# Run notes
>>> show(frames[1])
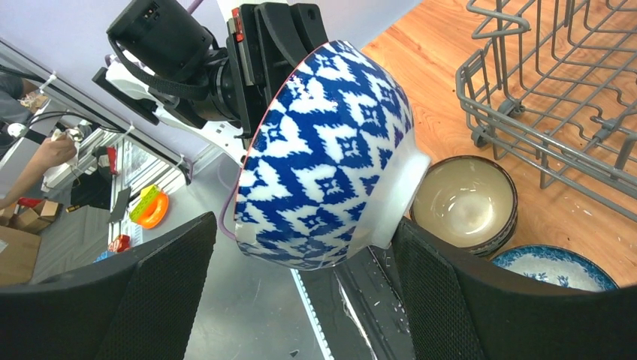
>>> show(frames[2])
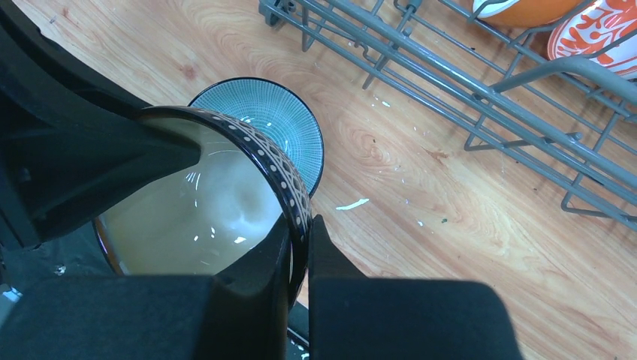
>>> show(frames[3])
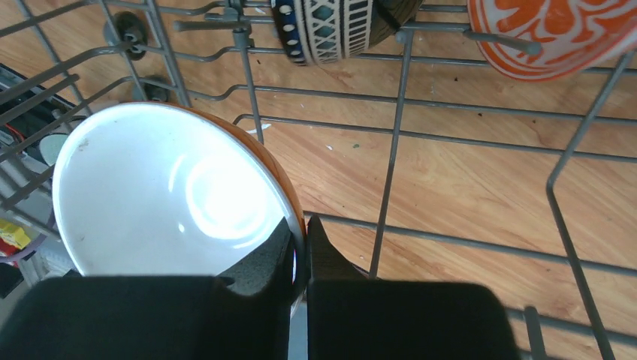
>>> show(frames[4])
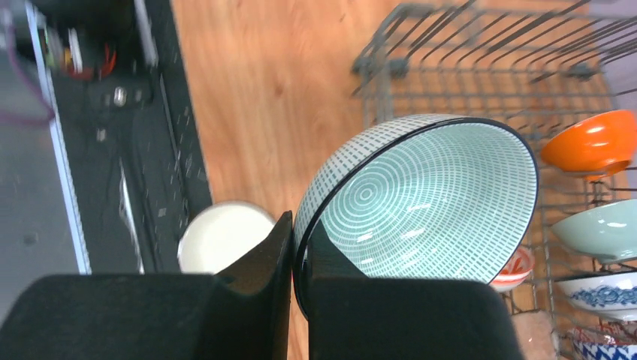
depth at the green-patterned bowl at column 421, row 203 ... 0.173 metres
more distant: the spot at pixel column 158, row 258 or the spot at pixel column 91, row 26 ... the spot at pixel column 158, row 258
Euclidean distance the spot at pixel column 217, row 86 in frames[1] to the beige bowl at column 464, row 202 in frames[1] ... 0.315 metres
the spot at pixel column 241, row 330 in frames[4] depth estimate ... 0.051 metres
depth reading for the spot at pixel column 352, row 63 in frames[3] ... 0.240 metres
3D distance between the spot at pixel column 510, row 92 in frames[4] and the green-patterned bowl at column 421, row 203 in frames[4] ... 0.473 metres
